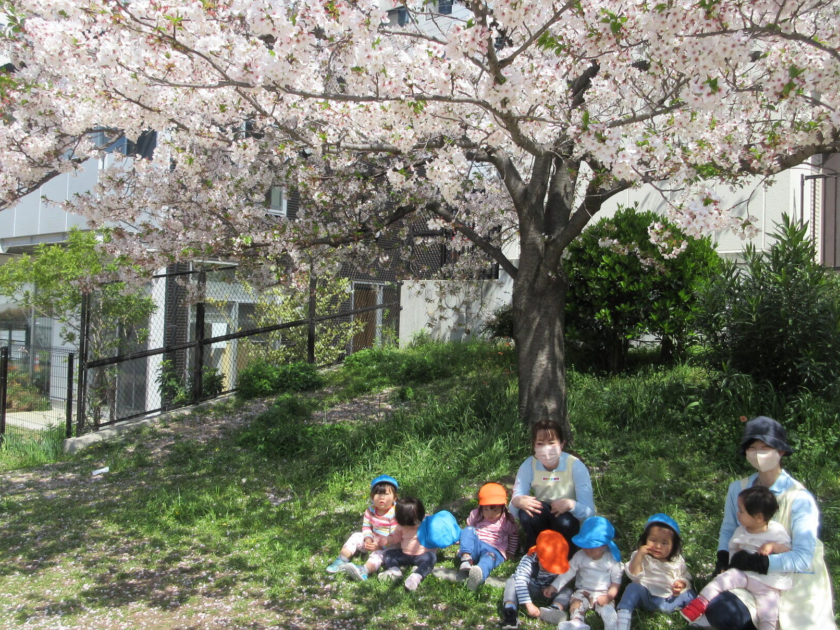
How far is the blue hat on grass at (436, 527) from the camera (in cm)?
455.1
